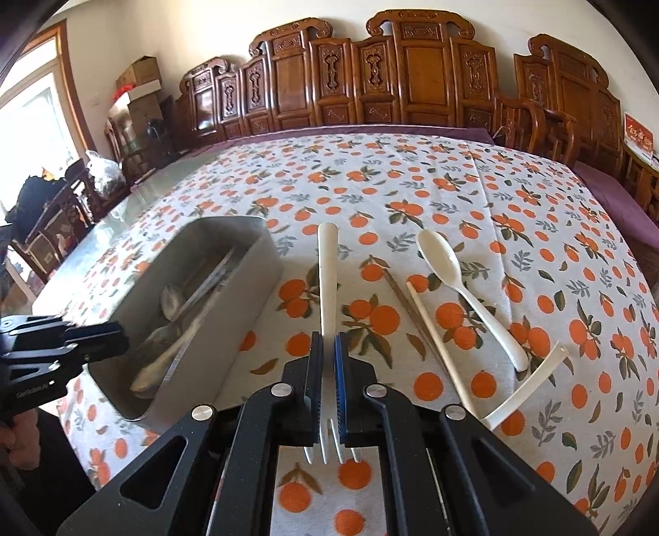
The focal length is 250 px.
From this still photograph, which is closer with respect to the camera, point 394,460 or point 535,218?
point 394,460

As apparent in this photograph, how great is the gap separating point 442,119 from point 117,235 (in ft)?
4.229

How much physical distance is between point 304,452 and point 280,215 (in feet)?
0.923

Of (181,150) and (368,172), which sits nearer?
(368,172)

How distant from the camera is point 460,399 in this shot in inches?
5.46

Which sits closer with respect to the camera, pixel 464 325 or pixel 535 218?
pixel 464 325

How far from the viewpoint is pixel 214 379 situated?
164 mm

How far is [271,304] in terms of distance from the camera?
0.224 metres

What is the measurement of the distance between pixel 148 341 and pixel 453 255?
30.4 centimetres

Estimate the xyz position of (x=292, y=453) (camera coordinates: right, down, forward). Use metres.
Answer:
(-0.023, 0.112, 0.134)

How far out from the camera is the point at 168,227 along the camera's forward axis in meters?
0.385

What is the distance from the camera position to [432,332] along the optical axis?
176 millimetres

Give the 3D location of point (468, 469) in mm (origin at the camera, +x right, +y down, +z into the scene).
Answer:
(34, 46, 41)

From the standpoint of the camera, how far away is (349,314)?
0.668 feet

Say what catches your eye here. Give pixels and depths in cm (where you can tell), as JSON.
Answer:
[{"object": "tray", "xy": [246, 297], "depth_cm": 19.7}, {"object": "white plastic fork", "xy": [327, 280]}, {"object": "white spoon", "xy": [459, 286], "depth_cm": 19.9}, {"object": "white chopstick", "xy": [438, 342], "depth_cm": 16.9}, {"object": "brown chopstick", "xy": [406, 305], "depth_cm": 20.0}]

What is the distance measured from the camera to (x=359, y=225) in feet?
0.932

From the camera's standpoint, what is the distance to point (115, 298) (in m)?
0.276

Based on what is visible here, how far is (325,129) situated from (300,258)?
105.2cm
